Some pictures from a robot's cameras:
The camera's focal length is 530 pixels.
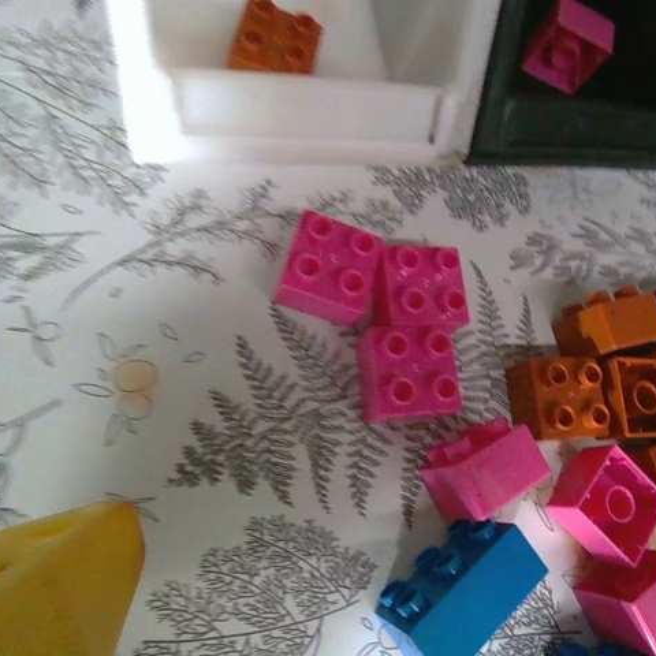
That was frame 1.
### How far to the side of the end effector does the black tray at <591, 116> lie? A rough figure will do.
8 centimetres to the right, more or less.

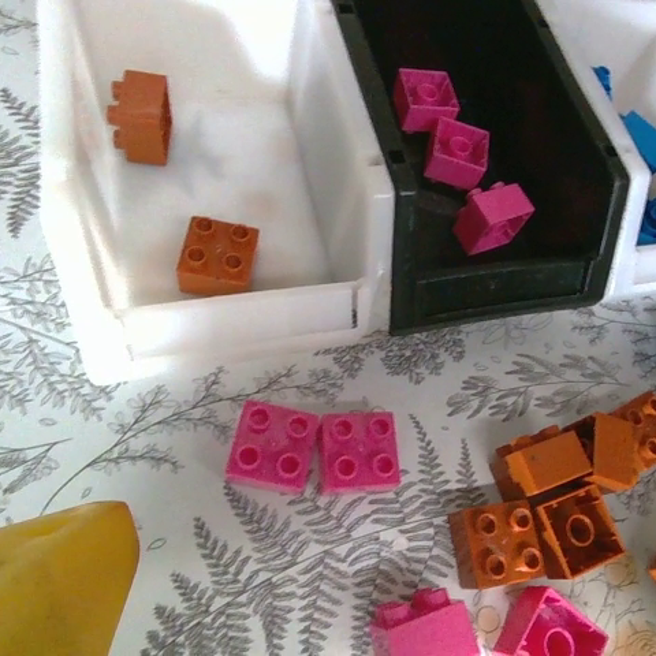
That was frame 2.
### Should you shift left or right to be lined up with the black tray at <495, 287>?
That's right.

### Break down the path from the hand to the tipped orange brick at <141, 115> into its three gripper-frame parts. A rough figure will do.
It's 12 centimetres to the left, 5 centimetres up and 20 centimetres forward.

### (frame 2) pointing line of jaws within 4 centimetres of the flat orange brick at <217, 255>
Nope.

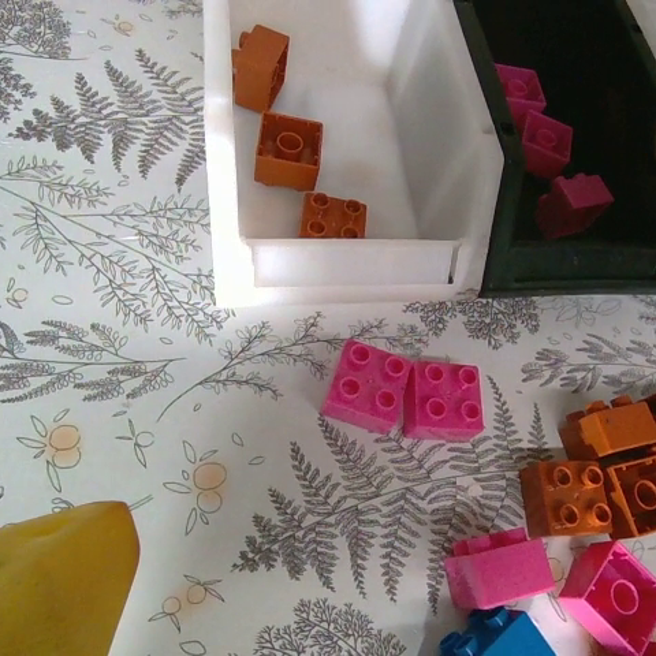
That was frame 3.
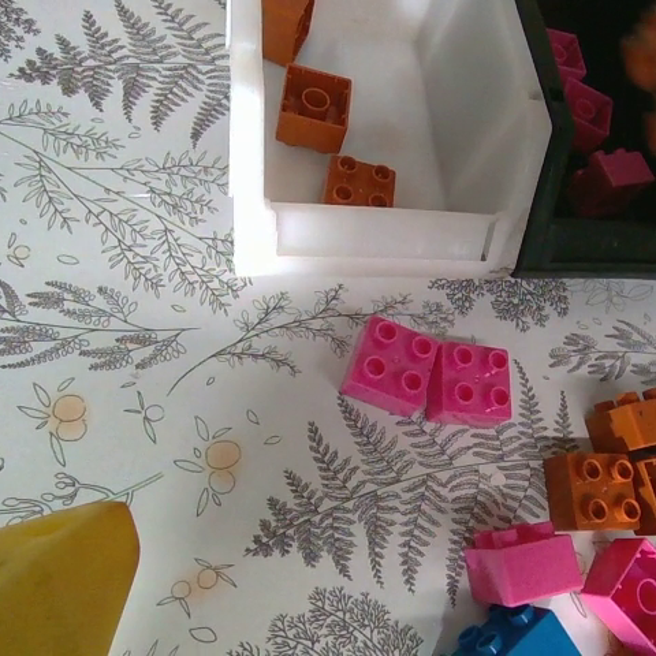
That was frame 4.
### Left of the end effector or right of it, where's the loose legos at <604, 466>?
From what I can see, right.

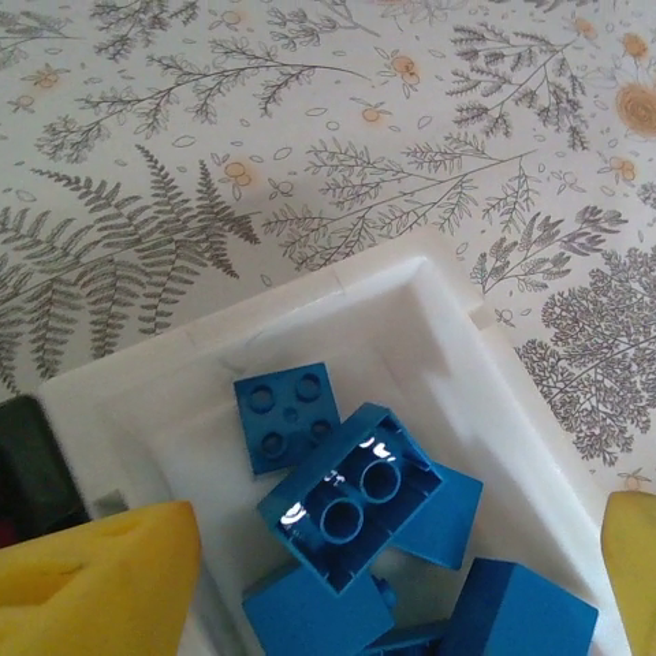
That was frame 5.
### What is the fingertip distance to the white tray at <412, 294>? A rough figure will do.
10 centimetres.

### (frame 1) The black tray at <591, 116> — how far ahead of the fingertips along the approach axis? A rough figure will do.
It's 17 centimetres.

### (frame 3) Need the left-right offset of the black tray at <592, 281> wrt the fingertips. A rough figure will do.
10 centimetres to the right or so.

